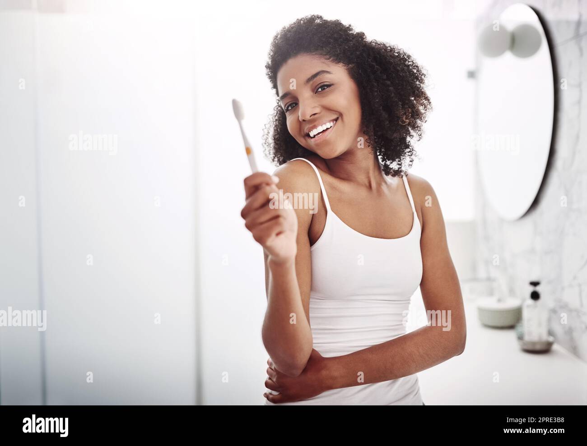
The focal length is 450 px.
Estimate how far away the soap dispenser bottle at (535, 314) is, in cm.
98.2
